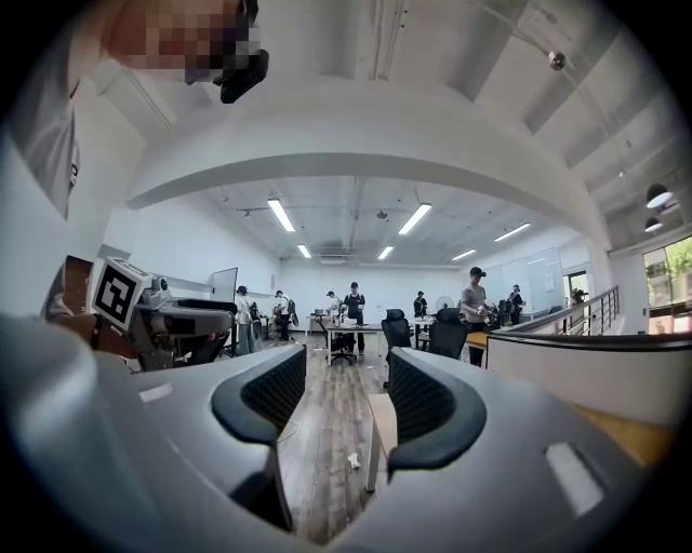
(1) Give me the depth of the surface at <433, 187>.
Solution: roughly 317 centimeters
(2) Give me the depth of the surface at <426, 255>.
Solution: roughly 605 centimeters
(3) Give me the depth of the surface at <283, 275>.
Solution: roughly 599 centimeters
